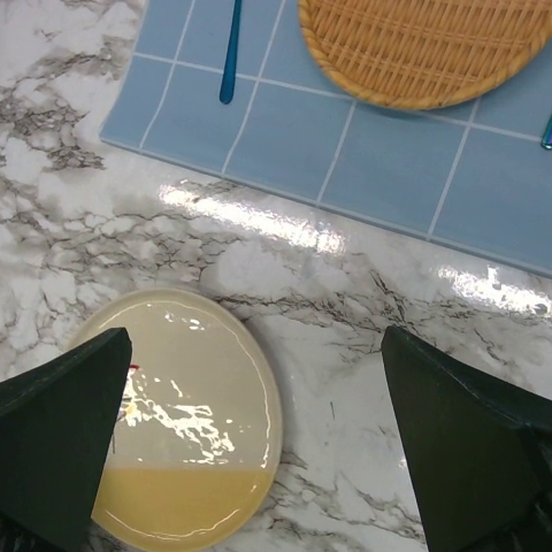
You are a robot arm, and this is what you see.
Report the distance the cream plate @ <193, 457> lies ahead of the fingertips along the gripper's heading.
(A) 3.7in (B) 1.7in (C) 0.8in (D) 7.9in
(B)
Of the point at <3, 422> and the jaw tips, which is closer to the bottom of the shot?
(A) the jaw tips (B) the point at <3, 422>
(B)
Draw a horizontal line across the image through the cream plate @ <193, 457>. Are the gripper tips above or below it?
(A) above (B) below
(A)
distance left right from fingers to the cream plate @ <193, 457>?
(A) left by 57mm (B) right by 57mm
(A)
